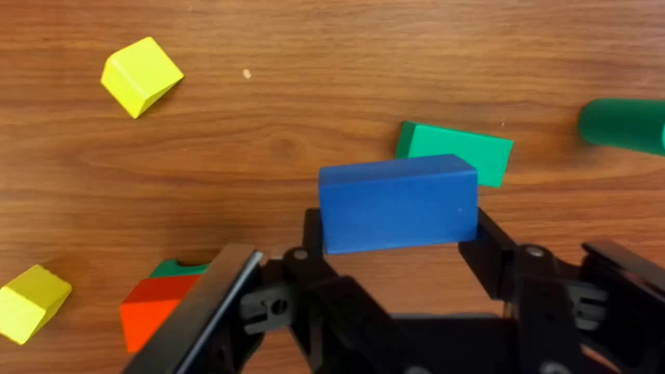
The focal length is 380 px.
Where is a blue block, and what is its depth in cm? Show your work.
Location: (399, 210)
Edges: (321, 211), (477, 196)
Apparent size = √((477 − 321)² + (211 − 196)²) = 157 px
Physical size ≈ 6.4 cm
Distance = focal length × physical size ÷ apparent size = 380 × 6.4 ÷ 157 = 15.5 cm
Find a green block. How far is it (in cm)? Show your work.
Location: (460, 143)
Edges: (398, 141), (506, 165)
Apparent size = √((506 − 398)² + (165 − 141)²) = 111 px
Physical size ≈ 6.7 cm
Distance = focal length × physical size ÷ apparent size = 380 × 6.7 ÷ 111 = 22.9 cm
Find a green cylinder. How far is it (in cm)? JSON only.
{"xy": [620, 124], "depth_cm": 22.7}
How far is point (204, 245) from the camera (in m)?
0.27
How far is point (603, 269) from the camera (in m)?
0.11
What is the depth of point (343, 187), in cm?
15.4
